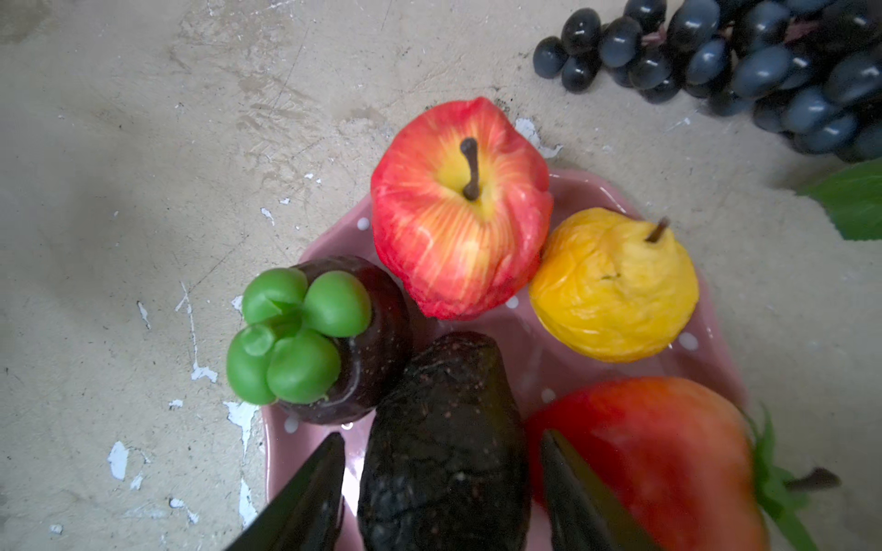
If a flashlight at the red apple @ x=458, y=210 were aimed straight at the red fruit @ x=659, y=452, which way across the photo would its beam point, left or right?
right
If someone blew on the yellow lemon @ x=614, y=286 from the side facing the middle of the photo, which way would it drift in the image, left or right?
right
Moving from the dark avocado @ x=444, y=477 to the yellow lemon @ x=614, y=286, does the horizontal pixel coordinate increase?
yes
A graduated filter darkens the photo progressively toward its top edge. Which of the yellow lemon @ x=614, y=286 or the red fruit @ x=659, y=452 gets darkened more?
the yellow lemon
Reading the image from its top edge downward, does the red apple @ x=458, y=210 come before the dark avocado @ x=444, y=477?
yes
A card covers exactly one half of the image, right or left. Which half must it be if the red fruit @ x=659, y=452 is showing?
left
